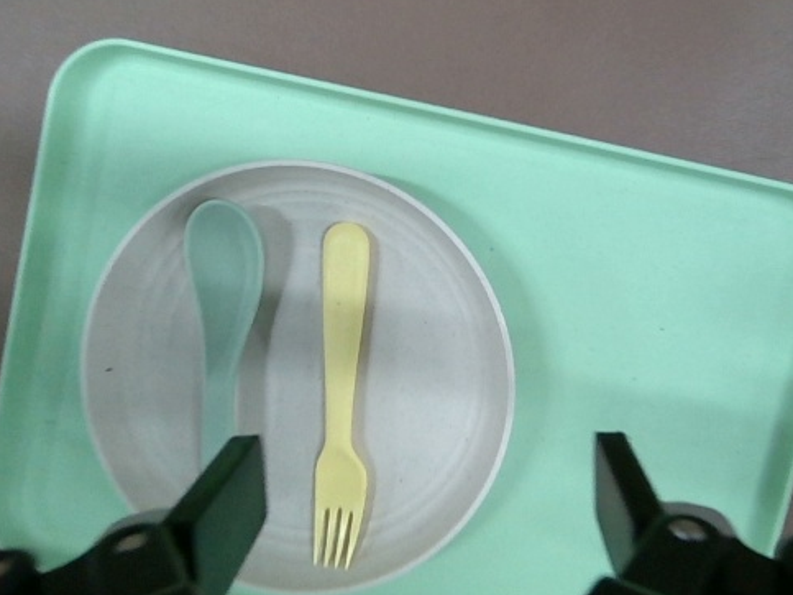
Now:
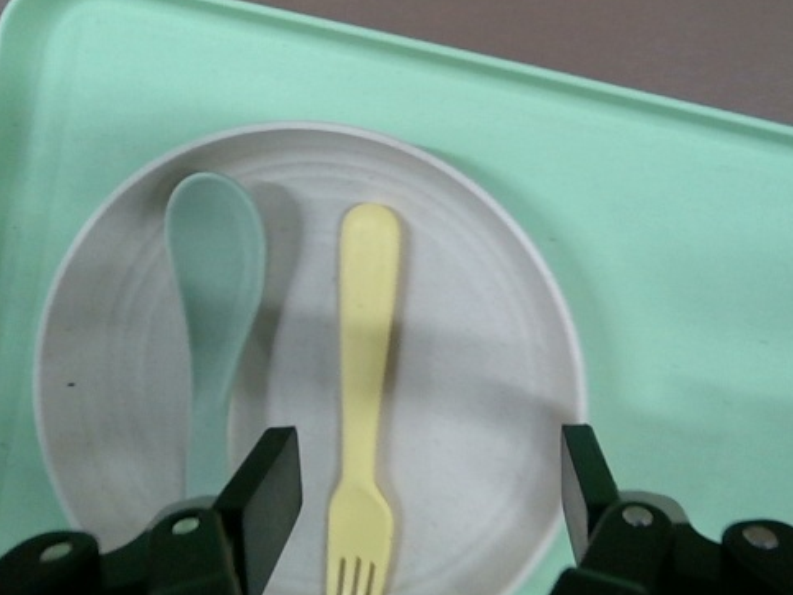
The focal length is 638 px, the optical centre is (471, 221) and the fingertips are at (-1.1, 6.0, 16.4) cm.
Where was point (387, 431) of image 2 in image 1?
[362, 404]
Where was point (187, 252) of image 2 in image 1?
[202, 263]
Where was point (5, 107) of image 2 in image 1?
[56, 149]
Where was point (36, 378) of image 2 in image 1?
[82, 365]
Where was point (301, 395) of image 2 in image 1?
[292, 376]
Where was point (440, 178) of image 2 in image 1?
[399, 202]
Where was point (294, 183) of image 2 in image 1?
[286, 206]
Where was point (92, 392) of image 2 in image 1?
[126, 374]
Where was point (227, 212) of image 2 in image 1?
[233, 231]
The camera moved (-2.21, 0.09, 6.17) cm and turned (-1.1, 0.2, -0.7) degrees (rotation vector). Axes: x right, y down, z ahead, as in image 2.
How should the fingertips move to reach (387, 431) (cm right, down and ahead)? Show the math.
Same point in image 1: (362, 404)
Lens distortion: small
Corrected for the turn = (362, 404) rotated by (1.1, -0.2, 0.7) degrees = (358, 390)
Parallax in y = 390 - 431 = -41 px
Pixels from centre = 390 - 221 = 169 px
Depth = (focal length · move down - pixels from centre · move ahead) / parallax = (638 · 0.09 - 169 · 6.17) / (-41) = (57.42 - 1042.73) / (-41) = -985.31 / (-41) = 24.0 cm
Right of the camera = (x - centre x) · depth / focal length = (387 - 471) · 24.0 / 638 = -3.2 cm
Down from the camera = (y - centre y) · depth / focal length = (431 - 221) · 24.0 / 638 = 7.9 cm
From the fingertips = (right, down, depth) - fingertips = (-3.2, 7.9, 24.0) - (-1.1, 6.0, 16.4) = (-2.1, 1.9, 7.6) cm
Between the fingers? no
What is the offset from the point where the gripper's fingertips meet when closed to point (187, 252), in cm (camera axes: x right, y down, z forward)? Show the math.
Same point in image 1: (202, 263)
Lens distortion: small
Corrected for the turn = (202, 263) rotated by (1.1, -0.2, 0.7) degrees = (199, 247)
Parallax in x = 199 - 187 = 12 px
Pixels from centre = 199 - 471 = -272 px
Depth = (focal length · move right - pixels from centre · move ahead) / parallax = (638 · (-2.21) - (-272) · 6.17) / 12 = (-1409.98 - (-1678.24)) / 12 = 268.26 / 12 = 22.4 cm
Right of the camera = (x - centre x) · depth / focal length = (187 - 471) · 22.4 / 638 = -10.0 cm
Down from the camera = (y - centre y) · depth / focal length = (252 - 221) · 22.4 / 638 = 1.1 cm
From the fingertips = (right, down, depth) - fingertips = (-10.0, 1.1, 22.4) - (-1.1, 6.0, 16.4) = (-8.9, -4.9, 6.0) cm
Between the fingers? no
